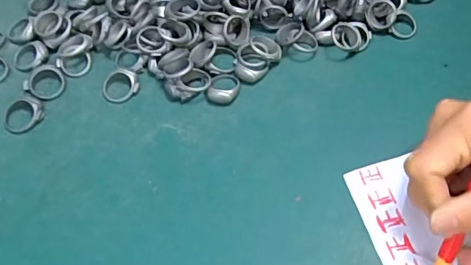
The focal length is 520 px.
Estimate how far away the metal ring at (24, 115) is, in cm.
33.1
